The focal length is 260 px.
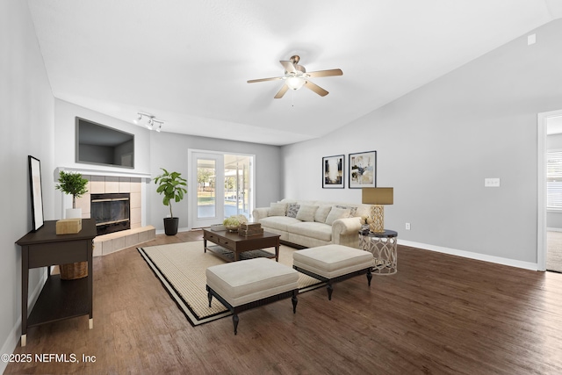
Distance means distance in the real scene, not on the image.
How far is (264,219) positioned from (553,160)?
7.26 m

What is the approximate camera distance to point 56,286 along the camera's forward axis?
8.72 ft

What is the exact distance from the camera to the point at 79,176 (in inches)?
145

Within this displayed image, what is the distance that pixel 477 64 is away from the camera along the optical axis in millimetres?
4301

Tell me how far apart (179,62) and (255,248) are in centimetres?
272

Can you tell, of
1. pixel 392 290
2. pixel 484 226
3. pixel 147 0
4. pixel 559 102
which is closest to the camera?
pixel 147 0

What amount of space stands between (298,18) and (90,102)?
12.2 ft

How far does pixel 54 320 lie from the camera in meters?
1.99

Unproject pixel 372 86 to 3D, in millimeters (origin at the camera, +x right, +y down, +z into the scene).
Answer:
(1659, -1825, 4762)

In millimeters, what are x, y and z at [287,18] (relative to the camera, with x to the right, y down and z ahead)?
(73, -1859, 2904)

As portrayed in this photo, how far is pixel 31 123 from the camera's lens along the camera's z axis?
2.48 meters

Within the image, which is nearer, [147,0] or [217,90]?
[147,0]

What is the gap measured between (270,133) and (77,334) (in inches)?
210

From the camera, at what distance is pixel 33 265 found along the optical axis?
193 cm

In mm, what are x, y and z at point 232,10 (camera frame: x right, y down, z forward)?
(-505, -1829, 2730)

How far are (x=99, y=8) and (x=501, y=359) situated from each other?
4414 mm

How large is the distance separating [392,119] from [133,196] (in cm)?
579

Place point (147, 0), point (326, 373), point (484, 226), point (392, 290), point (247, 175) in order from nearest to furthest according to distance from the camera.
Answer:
point (326, 373), point (147, 0), point (392, 290), point (484, 226), point (247, 175)

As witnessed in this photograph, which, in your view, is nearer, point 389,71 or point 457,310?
point 457,310

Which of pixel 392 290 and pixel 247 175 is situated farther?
pixel 247 175

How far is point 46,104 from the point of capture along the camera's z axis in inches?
136

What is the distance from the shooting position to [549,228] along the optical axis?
6531mm

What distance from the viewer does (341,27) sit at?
3160 mm
